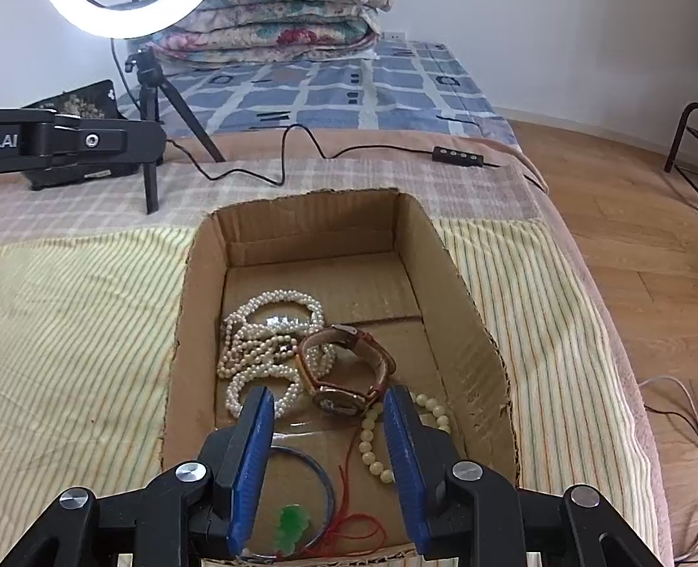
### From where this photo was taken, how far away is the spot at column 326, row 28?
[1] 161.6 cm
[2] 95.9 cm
2

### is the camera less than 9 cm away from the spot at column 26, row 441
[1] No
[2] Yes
1

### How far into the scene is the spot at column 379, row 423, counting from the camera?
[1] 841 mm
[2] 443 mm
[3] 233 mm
3

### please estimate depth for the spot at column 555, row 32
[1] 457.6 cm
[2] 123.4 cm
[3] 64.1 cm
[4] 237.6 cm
2

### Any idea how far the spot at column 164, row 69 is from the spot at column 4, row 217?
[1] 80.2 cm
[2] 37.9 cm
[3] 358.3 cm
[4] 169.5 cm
1

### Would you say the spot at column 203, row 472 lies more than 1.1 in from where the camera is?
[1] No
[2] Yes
2

